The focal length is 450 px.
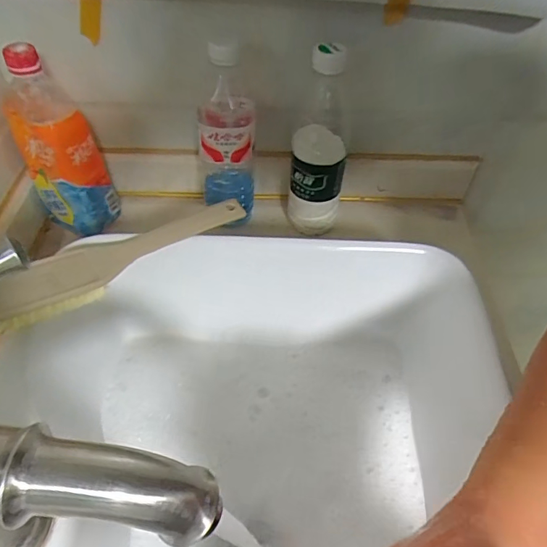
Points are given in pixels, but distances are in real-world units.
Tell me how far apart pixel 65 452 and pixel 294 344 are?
0.289 meters

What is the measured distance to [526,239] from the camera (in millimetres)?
764

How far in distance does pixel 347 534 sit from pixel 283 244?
0.789ft

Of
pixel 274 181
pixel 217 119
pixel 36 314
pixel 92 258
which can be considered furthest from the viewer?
pixel 274 181

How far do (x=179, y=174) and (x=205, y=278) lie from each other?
236 millimetres

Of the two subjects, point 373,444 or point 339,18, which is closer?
point 373,444

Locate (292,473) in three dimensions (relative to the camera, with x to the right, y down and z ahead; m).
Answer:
(0.016, 0.167, 0.379)

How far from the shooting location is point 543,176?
66.1 cm

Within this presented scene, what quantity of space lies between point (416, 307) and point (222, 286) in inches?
7.12

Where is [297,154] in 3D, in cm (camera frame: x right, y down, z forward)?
(2.6, -13.1, 49.8)

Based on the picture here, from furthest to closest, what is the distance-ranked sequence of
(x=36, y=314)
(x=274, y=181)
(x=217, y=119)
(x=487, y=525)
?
1. (x=274, y=181)
2. (x=217, y=119)
3. (x=36, y=314)
4. (x=487, y=525)

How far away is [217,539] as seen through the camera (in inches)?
13.62

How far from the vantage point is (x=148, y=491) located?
6.73 inches

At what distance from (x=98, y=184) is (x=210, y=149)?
0.137 m

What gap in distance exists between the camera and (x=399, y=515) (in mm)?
355

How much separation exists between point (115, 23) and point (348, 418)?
447 millimetres

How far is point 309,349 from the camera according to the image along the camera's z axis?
1.447 ft

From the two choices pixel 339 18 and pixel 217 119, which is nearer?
pixel 339 18

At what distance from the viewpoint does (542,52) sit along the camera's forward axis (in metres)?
0.512

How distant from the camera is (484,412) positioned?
1.301 ft

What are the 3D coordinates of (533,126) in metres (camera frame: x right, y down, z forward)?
(0.337, -0.191, 0.586)

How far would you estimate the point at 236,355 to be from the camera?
1.432 ft
